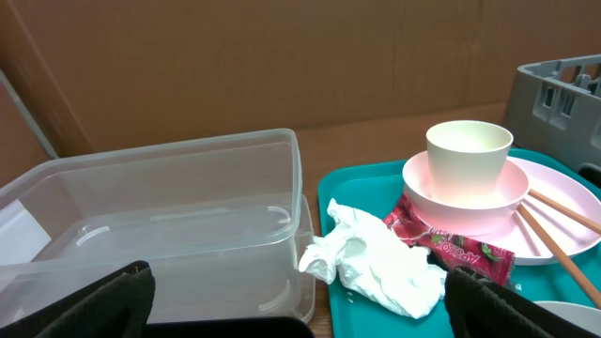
Operator: Which vertical rule-of-thirds line is the tub at (159, 225) farther from: left or right?
Robot: right
Operator: Hooking the tub at (159, 225) and towing it leftward across the picture would take it which way, toward the centre or away from the centre?
Robot: away from the centre
